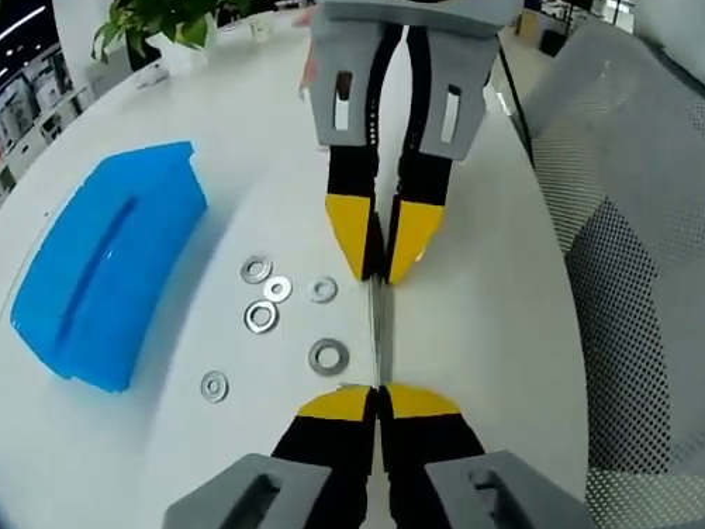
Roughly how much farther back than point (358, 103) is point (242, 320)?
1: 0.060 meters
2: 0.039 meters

2

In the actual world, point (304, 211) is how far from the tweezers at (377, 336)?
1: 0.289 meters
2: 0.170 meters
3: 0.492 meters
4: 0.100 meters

4

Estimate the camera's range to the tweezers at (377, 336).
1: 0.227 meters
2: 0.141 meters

2

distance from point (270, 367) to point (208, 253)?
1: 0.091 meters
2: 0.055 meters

1

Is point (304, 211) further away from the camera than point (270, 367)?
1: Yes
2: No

1

